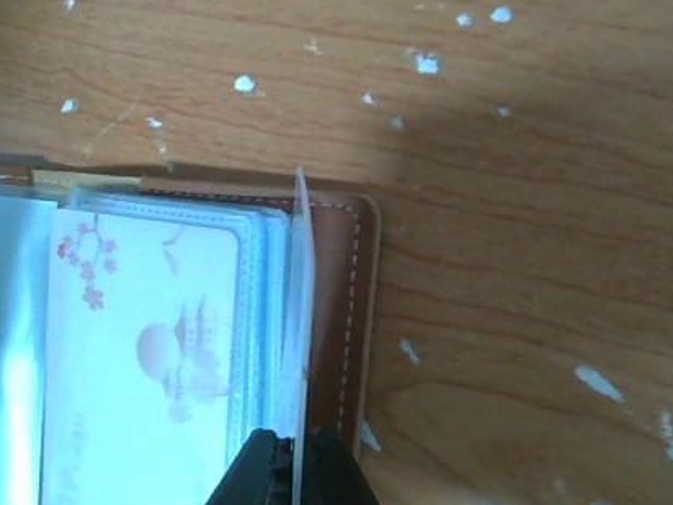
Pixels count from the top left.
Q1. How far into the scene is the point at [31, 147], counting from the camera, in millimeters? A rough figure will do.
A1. 172

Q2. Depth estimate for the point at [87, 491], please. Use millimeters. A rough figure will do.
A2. 150

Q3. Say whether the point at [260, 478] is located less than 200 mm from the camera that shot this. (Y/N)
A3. Y.

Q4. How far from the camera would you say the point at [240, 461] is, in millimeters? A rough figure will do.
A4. 77

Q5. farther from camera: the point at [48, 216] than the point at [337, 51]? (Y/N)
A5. Y.

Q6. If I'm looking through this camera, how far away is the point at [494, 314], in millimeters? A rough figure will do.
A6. 115

